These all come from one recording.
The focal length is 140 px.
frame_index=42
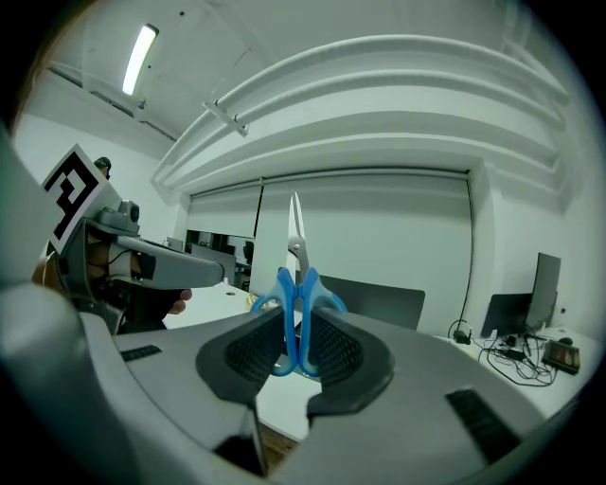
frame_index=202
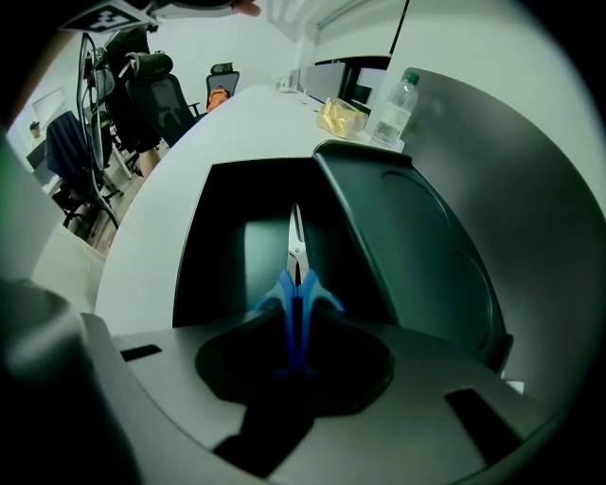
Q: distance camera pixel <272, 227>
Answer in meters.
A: It's 0.16m away.
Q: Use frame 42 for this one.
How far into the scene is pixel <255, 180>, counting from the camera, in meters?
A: I'd say 1.46m.
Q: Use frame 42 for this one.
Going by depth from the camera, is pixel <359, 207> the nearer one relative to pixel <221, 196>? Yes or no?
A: Yes.
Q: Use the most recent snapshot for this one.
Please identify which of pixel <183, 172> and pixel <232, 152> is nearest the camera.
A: Going with pixel <183, 172>.
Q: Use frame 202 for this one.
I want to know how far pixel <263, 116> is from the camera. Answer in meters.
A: Around 0.40m.
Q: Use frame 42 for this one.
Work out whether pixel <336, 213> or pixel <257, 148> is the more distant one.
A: Pixel <257, 148> is further.
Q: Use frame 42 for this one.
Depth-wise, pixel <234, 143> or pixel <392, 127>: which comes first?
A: That would be pixel <392, 127>.
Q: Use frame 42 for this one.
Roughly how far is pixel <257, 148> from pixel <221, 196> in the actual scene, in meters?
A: approx 0.91m
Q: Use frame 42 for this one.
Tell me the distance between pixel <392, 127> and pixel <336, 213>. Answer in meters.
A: I get 0.76m.
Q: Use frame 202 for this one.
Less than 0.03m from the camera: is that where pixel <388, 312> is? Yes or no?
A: No.
